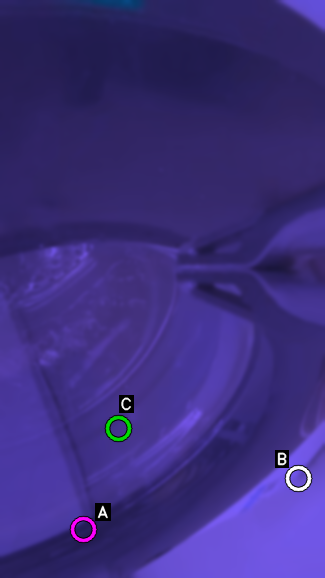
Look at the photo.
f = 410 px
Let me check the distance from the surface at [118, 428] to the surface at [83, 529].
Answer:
roughly 8.3 cm
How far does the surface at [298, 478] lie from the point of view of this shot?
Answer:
roughly 60.5 cm
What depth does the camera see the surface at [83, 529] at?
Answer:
roughly 32.9 cm
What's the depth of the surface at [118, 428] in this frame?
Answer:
roughly 35.9 cm
